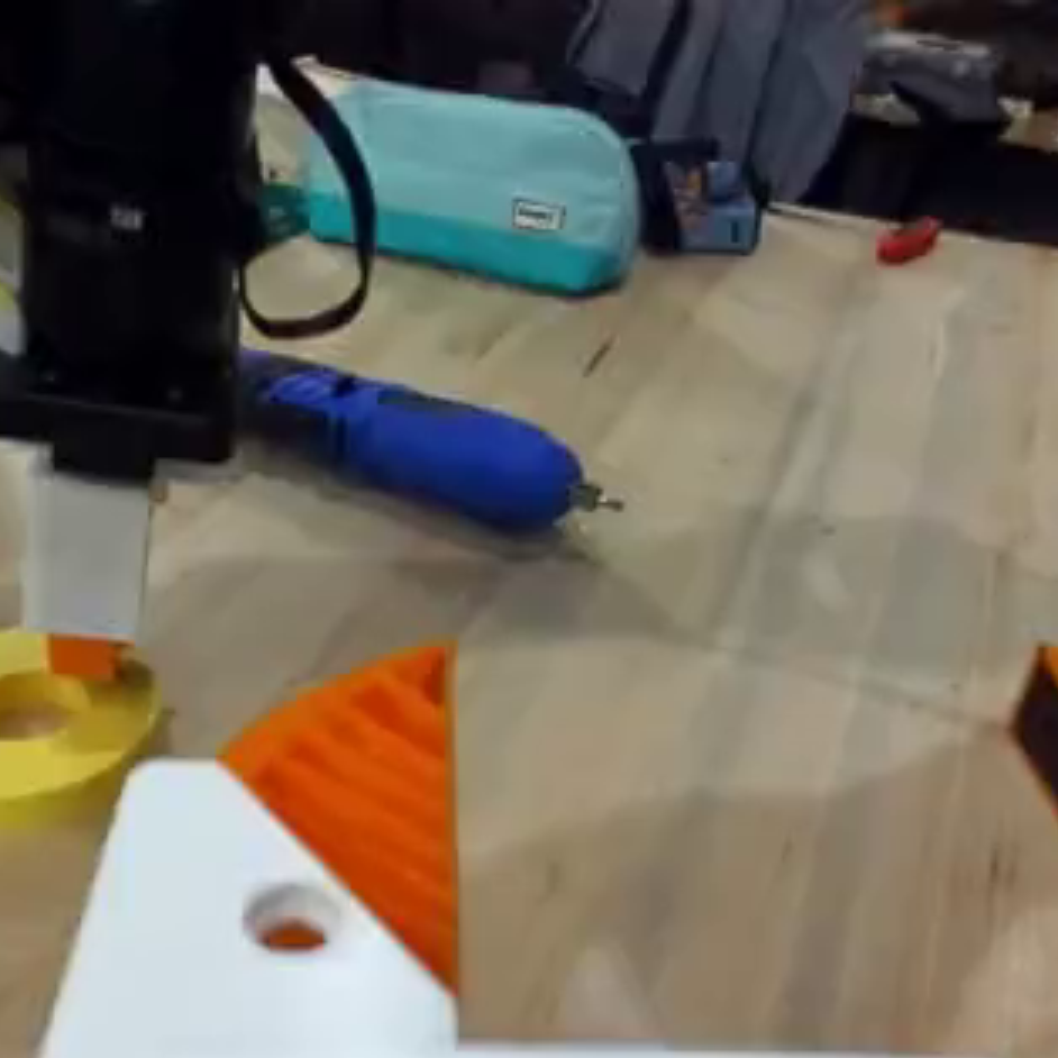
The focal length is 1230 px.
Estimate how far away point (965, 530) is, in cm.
55.1
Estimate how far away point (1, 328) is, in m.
0.319
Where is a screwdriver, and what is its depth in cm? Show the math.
Pixel: (470, 459)
Endpoints: (410, 497), (443, 398)
Size in the image = √((443 − 410)² + (497 − 398)²) = 104 px
Actual size ≈ 4.5 cm
Distance from the camera = focal length × actual size / size in the image = 1230 × 4.5 / 104 = 53.2 cm
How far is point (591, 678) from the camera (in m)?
0.453
